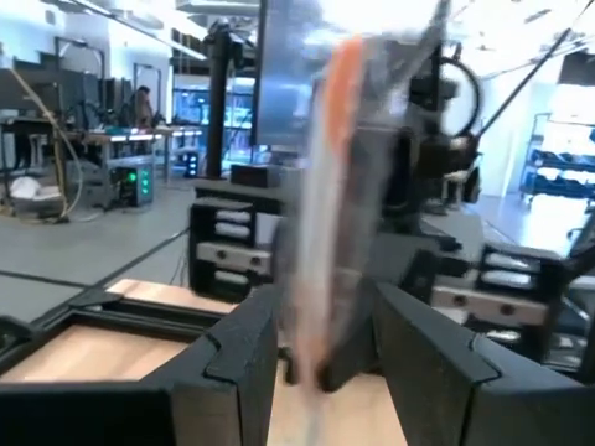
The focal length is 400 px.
Input: Which one is farther, camera-wise: the point at (169, 153) or the point at (20, 247)?
A) the point at (169, 153)
B) the point at (20, 247)
Output: A) the point at (169, 153)
Input: The point at (428, 192) is how far from the camera?
A) 22 centimetres
B) 45 centimetres
C) 31 centimetres
D) 65 centimetres
Output: A) 22 centimetres
Input: How far is the point at (86, 96) from where the picture was taken?
A) 465 centimetres
B) 929 centimetres
C) 1856 centimetres
Output: A) 465 centimetres
Input: Depth of the point at (512, 157) from the viewer?
A) 858 centimetres
B) 287 centimetres
C) 166 centimetres
D) 497 centimetres
Output: D) 497 centimetres
Input: For the point at (500, 392) and the point at (408, 254), whose distance to the camera is larger?
A) the point at (408, 254)
B) the point at (500, 392)
Output: A) the point at (408, 254)
Input: Straight-line distance, the point at (169, 153) to the point at (86, 96)?
A) 63 centimetres
B) 272 centimetres
C) 130 centimetres
D) 565 centimetres
Output: C) 130 centimetres
